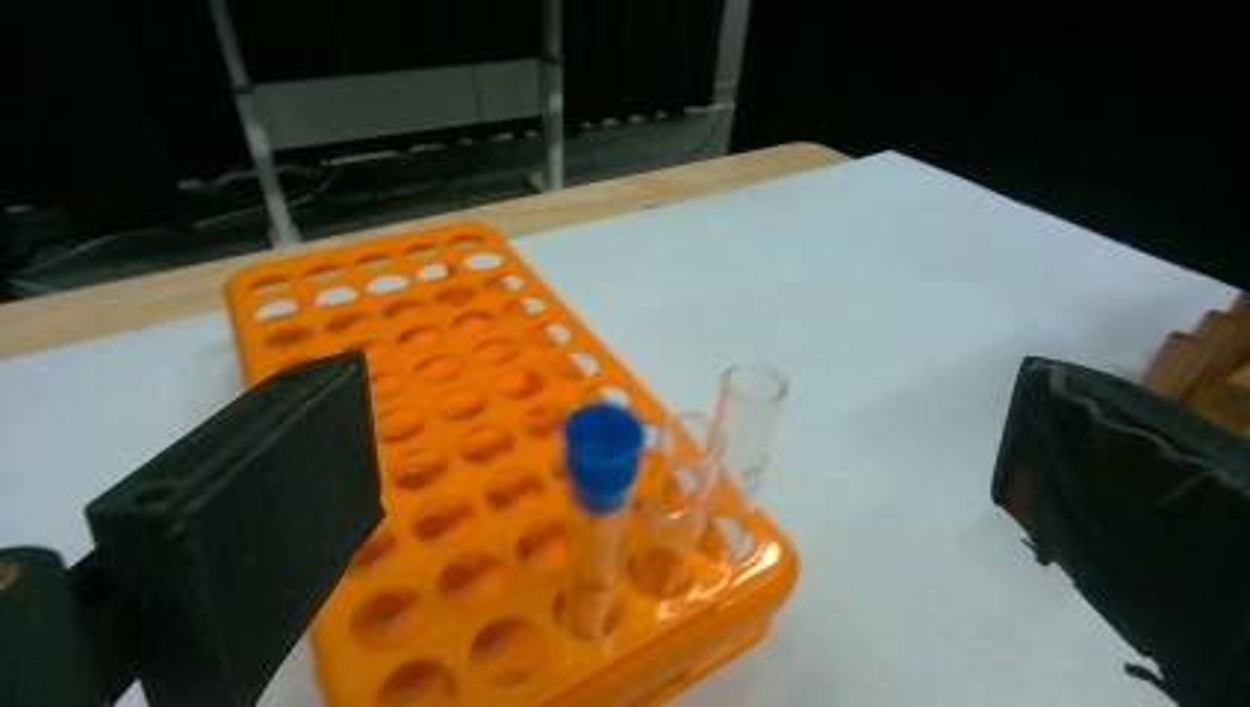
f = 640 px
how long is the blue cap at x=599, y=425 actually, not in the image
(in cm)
approx. 2.3 centimetres
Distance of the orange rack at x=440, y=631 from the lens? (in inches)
approx. 6.3 inches
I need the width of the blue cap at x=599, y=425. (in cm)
approx. 1.4 centimetres
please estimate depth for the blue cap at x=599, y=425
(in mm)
approx. 129 millimetres
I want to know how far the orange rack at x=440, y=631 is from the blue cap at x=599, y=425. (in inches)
approx. 2.9 inches
